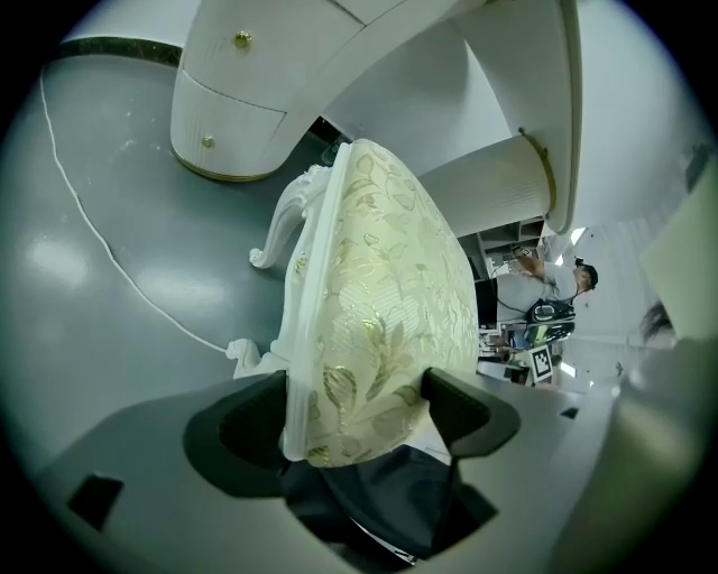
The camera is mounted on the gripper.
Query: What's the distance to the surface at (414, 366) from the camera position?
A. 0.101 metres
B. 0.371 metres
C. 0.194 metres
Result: A
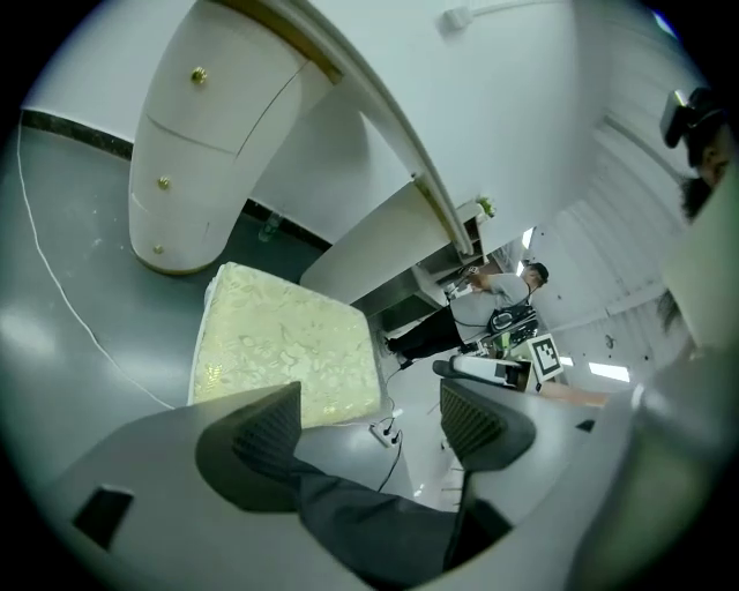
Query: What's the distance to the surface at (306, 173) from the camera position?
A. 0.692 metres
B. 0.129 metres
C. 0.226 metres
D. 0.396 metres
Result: A
